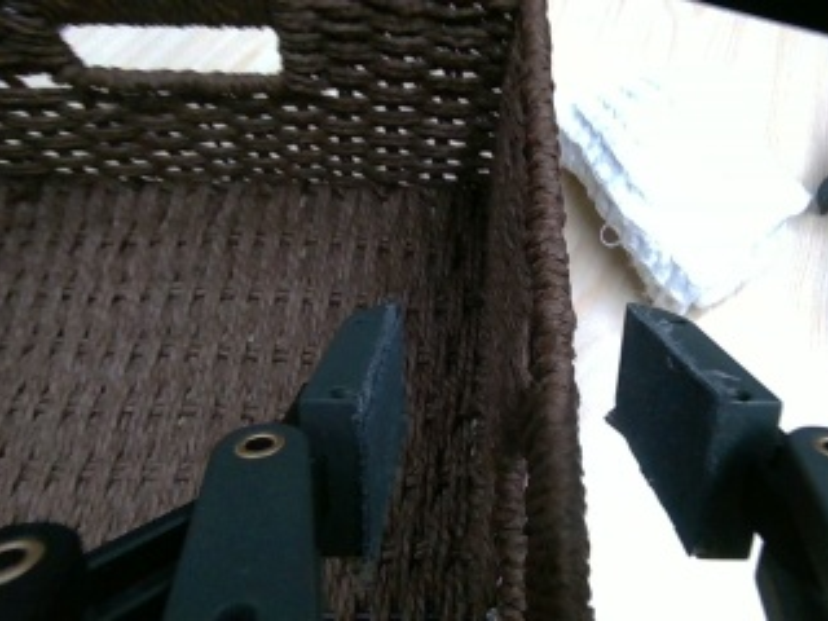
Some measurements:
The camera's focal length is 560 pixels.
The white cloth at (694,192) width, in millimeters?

72 millimeters.

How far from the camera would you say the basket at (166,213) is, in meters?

0.27 meters.

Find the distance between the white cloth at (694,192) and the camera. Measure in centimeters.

24 centimeters.

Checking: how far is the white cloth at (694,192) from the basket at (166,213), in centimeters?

24 centimeters.

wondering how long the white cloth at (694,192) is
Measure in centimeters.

10 centimeters.

